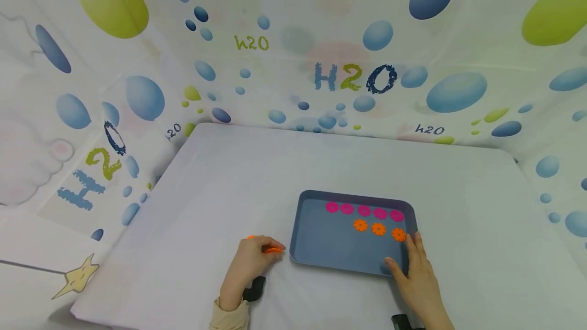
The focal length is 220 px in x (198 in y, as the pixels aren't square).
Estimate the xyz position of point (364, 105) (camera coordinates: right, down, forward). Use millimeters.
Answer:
(180, -184, 617)

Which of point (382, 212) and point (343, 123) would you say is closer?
point (382, 212)

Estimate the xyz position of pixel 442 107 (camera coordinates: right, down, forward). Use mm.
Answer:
(385, -169, 593)

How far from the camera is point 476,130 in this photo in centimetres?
64.2

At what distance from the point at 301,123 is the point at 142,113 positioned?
437 millimetres

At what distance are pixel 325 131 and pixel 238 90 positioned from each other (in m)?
0.302

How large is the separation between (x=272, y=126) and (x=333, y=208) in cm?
37.1

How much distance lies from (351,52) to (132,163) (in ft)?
1.897

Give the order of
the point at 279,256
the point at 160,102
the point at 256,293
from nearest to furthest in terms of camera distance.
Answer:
the point at 256,293 → the point at 279,256 → the point at 160,102

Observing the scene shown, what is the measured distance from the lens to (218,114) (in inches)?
28.81

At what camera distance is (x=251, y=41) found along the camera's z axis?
50.2 centimetres

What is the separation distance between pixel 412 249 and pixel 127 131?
0.693 metres

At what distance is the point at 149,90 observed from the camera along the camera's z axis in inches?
22.56

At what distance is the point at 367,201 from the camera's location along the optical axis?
55.1 cm

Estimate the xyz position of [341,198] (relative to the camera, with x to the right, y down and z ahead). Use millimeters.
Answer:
(105, 95, 555)

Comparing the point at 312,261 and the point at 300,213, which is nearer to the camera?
the point at 312,261

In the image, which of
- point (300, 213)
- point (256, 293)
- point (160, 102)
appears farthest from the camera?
point (160, 102)

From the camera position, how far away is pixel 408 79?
1.755ft

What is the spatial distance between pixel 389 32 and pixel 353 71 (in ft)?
0.368

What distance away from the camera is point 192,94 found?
680mm

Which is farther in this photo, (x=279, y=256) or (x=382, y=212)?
(x=382, y=212)

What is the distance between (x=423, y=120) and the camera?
646 millimetres

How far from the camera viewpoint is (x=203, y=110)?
0.745 metres
